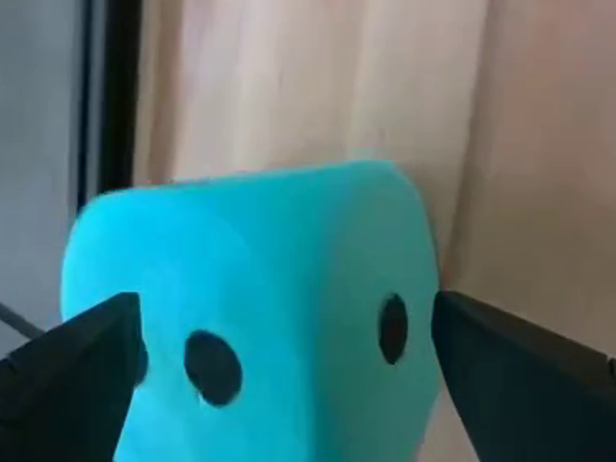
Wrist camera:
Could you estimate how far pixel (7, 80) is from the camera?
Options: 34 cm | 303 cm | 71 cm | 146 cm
146 cm
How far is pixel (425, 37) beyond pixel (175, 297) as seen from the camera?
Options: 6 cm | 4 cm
4 cm
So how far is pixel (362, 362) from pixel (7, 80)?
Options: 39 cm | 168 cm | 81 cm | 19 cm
168 cm
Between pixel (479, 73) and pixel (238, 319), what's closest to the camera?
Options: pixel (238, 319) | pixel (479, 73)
pixel (238, 319)
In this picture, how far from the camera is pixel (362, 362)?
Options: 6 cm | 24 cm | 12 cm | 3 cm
12 cm
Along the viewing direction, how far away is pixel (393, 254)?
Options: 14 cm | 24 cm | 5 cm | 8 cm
14 cm
